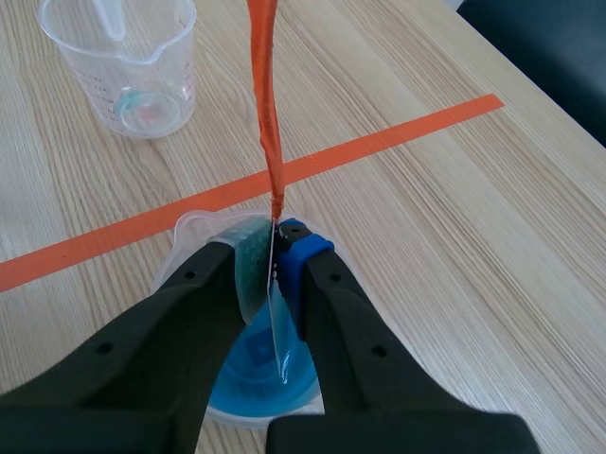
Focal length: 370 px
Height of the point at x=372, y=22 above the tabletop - 0.0 cm.
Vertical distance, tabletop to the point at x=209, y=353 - 14.4 cm.
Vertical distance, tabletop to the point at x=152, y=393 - 16.4 cm.
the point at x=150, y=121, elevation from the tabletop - 1.9 cm.
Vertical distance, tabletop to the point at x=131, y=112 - 3.2 cm.
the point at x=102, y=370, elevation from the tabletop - 17.5 cm.
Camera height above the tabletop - 24.4 cm.
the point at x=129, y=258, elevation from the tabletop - 0.0 cm.
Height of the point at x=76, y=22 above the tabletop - 6.3 cm.
